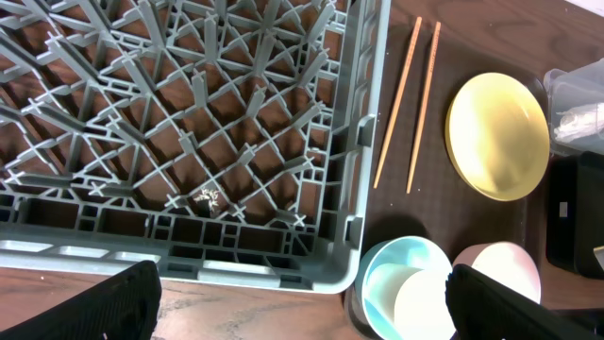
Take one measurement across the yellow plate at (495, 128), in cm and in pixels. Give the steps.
Physical size: about 18.2 cm
Edges: (497, 74), (497, 199)
Apparent size = 199 - 74 = 125 px
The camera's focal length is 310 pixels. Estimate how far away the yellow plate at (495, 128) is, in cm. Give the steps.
Distance = focal length * physical size / apparent size = 310 * 18.2 / 125 = 45.1 cm
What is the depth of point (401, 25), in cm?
42.4
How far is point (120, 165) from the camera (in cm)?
31.0
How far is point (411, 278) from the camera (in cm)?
29.8
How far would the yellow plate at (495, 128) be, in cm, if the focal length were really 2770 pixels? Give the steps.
Distance = focal length * physical size / apparent size = 2770 * 18.2 / 125 = 403.3 cm
